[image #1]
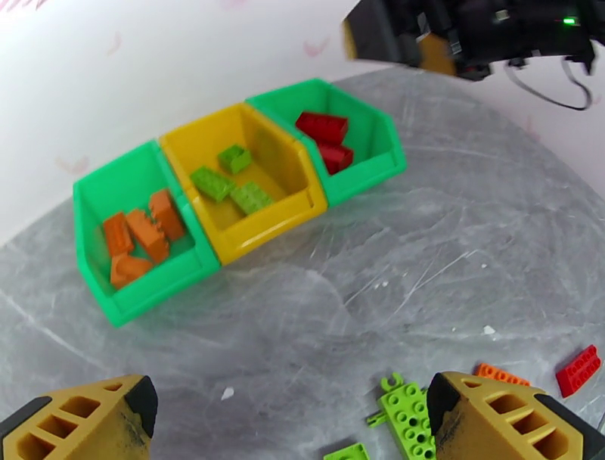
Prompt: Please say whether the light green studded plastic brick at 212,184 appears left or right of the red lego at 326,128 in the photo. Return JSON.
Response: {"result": "left"}

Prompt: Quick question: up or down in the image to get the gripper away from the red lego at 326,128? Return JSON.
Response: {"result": "down"}

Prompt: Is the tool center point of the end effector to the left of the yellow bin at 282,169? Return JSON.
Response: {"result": false}

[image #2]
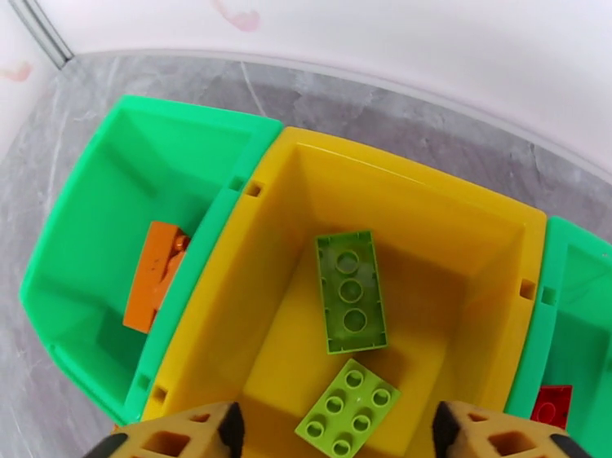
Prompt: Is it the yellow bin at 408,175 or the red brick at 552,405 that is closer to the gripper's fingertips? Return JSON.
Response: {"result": "yellow bin"}

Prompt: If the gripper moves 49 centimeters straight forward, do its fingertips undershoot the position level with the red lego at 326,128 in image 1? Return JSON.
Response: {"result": false}

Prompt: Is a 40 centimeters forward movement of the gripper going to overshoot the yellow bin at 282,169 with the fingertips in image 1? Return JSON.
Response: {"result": true}

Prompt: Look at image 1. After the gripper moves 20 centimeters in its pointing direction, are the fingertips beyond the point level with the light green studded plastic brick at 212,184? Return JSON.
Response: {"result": false}

